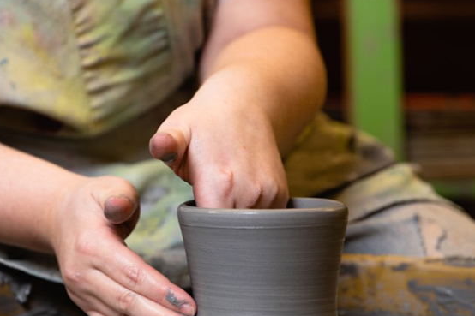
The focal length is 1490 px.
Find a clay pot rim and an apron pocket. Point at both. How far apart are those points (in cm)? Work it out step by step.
Clay pot rim: pixel (265, 215), depth ≈ 116.5 cm
Apron pocket: pixel (123, 44), depth ≈ 152.3 cm
Gap in the image plane ≈ 18.3 cm
Depth gap = 152.3 - 116.5 = 35.8 cm
Distance = √(gap in the image plane² + depth gap²) = √(18.3² + 35.8²) = 40.2 cm
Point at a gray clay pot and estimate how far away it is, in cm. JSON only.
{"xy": [265, 269], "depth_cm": 118.5}
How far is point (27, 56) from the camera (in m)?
1.505
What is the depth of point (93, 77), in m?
1.518
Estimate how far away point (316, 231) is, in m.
1.180
